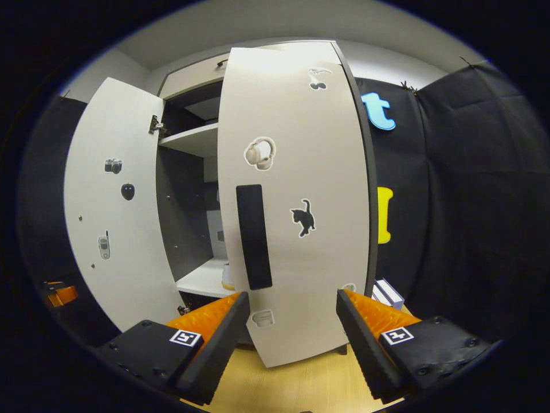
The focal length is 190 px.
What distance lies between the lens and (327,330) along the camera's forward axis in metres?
0.326

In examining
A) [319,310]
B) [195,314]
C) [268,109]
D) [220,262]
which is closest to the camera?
[195,314]

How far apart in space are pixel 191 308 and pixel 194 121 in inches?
27.99

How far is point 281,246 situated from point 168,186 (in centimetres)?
37.9

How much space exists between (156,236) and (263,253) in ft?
0.956

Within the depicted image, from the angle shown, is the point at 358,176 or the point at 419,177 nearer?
the point at 358,176

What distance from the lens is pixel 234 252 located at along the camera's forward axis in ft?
0.970

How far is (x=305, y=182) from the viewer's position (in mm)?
301

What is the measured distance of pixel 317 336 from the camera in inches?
12.83

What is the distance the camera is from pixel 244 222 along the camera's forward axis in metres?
0.286

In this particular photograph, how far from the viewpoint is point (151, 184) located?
0.377 m

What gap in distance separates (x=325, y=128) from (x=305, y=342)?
538mm

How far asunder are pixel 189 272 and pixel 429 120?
1356 millimetres

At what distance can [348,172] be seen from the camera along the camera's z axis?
302mm

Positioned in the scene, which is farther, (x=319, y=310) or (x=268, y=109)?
(x=319, y=310)

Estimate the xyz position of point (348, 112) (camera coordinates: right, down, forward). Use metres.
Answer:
(0.137, -0.210, 0.292)

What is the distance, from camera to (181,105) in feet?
1.437

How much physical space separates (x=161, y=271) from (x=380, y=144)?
1000mm

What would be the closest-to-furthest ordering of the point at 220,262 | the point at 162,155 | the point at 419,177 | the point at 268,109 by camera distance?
1. the point at 268,109
2. the point at 162,155
3. the point at 220,262
4. the point at 419,177

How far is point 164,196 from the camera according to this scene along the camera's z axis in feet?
1.446

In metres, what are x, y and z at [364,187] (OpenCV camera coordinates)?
(0.162, -0.040, 0.304)

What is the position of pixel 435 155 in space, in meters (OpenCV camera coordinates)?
(0.822, -0.312, 0.637)

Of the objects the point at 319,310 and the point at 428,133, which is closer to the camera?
the point at 319,310
